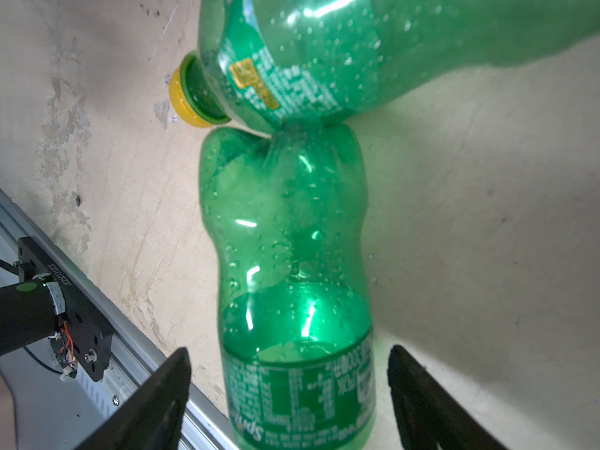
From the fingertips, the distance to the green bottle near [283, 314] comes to 3 centimeters.
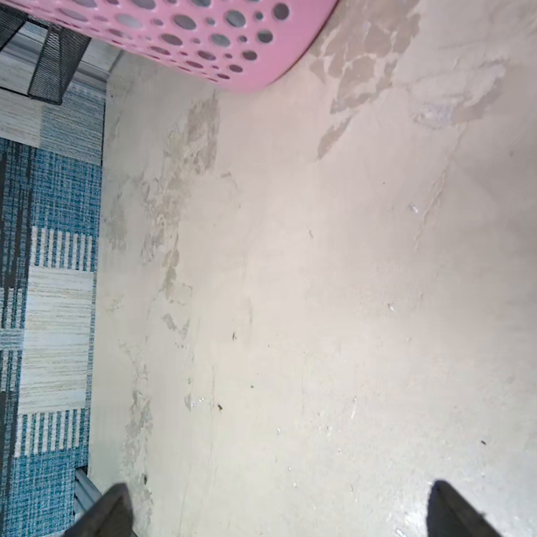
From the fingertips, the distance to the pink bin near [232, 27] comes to 26 centimeters.
